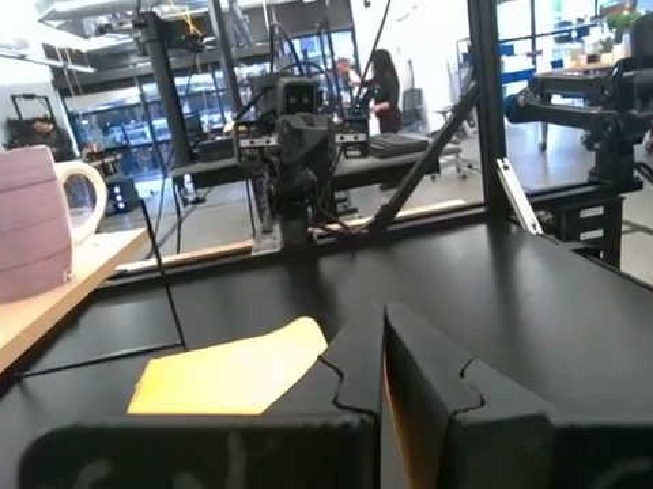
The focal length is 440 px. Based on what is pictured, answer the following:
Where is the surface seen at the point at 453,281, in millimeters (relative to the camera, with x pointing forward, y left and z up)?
(547, -159, -47)

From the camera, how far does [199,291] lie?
2.216 feet

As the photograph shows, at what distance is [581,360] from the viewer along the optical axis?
1.180ft

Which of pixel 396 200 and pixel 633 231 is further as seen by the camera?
pixel 633 231

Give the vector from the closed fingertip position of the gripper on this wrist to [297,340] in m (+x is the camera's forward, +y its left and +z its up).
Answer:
(0.360, 0.045, -0.082)

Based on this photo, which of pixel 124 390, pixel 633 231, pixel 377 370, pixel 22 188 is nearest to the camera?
pixel 377 370

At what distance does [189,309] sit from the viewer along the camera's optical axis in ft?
2.028

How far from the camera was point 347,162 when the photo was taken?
4.133ft

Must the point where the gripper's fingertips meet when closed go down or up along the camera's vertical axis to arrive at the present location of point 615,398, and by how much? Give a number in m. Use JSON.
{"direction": "down", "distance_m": 0.093}

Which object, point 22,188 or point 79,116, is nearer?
point 22,188

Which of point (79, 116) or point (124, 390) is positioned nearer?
point (124, 390)

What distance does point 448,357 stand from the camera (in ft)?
0.242

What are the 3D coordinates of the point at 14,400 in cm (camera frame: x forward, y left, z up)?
(46.8, 32.8, -16.4)

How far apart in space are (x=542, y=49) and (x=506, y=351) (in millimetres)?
4459

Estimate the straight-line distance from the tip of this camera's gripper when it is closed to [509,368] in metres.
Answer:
0.307

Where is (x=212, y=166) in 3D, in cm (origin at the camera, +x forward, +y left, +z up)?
(117.4, 29.9, 20.7)

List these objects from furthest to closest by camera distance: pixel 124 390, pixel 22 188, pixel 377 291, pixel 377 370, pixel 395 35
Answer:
pixel 395 35 > pixel 377 291 > pixel 124 390 > pixel 22 188 > pixel 377 370

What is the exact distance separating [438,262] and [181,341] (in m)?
0.352

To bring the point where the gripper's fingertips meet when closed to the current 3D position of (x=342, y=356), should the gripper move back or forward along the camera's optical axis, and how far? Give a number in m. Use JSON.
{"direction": "back", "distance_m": 0.034}

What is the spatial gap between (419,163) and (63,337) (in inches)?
23.40

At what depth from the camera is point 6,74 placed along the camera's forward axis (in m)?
4.171

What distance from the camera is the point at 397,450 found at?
0.308 metres

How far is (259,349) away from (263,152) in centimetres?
26.0

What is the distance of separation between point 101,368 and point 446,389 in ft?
1.738

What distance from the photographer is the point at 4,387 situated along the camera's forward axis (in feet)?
1.632

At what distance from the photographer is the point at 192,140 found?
4.082ft

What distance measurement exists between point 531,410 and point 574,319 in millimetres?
425
